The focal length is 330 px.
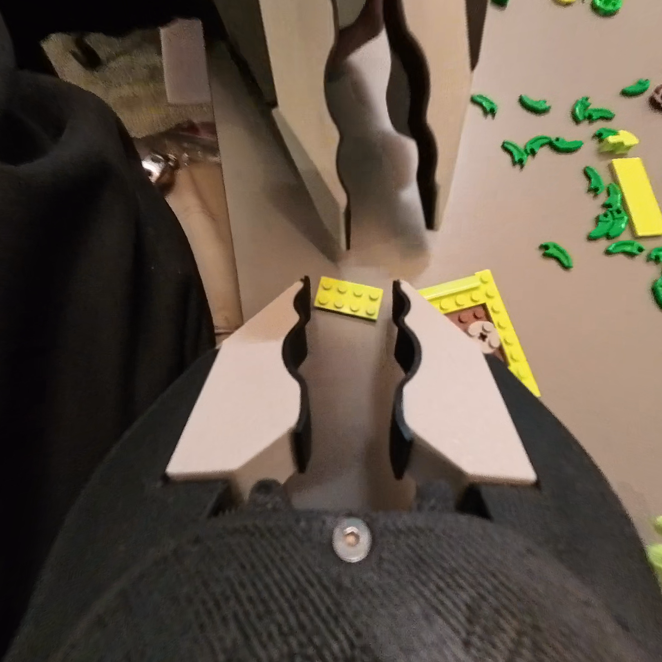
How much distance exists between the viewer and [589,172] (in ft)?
0.559

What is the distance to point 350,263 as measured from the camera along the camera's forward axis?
0.171 meters

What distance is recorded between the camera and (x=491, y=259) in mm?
167

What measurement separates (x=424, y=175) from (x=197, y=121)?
230 mm

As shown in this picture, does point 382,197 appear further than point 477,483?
Yes

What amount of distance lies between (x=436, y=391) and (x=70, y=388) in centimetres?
11.9

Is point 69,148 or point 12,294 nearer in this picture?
point 12,294

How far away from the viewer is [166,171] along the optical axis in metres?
0.223

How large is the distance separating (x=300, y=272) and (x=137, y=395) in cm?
8.9

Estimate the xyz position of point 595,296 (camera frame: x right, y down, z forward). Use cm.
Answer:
(13.7, -1.8, 15.9)

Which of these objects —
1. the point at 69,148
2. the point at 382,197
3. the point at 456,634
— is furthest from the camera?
the point at 382,197

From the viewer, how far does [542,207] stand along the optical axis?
0.560ft

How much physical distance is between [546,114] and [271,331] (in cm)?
21.4

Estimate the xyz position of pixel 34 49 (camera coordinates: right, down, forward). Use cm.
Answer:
(-21.2, -20.5, 24.1)

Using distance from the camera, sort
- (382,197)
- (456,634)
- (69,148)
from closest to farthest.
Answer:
1. (456,634)
2. (69,148)
3. (382,197)

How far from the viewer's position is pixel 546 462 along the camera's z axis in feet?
0.209

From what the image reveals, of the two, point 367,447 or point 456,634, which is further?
point 367,447

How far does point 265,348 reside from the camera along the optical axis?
3.75 inches

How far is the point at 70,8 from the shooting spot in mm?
224

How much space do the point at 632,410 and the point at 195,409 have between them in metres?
0.187

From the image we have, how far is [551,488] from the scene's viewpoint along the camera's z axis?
0.196ft

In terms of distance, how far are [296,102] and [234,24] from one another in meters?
0.029

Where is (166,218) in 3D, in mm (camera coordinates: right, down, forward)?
(-85, -60, 176)
